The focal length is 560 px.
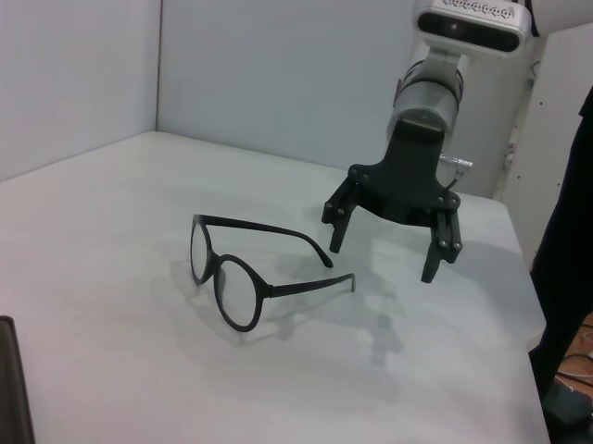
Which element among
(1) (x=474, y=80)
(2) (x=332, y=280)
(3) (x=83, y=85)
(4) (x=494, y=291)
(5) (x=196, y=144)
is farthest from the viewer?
(1) (x=474, y=80)

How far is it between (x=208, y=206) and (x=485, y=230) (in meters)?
0.357

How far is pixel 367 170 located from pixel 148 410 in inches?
9.22

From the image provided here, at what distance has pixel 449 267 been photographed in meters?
0.605

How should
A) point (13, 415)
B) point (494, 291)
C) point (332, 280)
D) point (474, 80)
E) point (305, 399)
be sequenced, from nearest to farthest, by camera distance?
point (13, 415), point (305, 399), point (332, 280), point (494, 291), point (474, 80)

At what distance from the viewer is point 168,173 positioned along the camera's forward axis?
0.768 metres

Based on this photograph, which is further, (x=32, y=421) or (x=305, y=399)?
(x=305, y=399)

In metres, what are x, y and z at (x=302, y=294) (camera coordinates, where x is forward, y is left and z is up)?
(0.503, -0.011, -0.063)

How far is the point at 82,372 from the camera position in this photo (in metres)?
0.364

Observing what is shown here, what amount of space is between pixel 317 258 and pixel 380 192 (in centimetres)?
16.1

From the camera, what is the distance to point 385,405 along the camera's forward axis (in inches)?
14.78

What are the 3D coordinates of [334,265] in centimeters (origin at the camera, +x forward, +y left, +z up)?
(57.2, -4.5, -4.1)

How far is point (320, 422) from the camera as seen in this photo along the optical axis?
35.1 centimetres

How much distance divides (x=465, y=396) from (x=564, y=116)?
1.651 meters

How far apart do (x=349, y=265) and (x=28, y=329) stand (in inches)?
11.89

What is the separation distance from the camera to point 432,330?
47.5cm

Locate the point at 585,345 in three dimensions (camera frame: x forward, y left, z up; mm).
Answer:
(1638, -847, -348)

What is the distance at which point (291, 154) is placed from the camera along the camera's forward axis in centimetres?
93.4

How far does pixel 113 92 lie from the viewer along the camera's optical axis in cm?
82.6

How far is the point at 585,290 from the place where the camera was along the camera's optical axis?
3.407 feet

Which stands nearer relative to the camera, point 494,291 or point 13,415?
point 13,415

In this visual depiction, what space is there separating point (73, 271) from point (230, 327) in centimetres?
15.1

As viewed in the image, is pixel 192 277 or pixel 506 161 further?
pixel 506 161
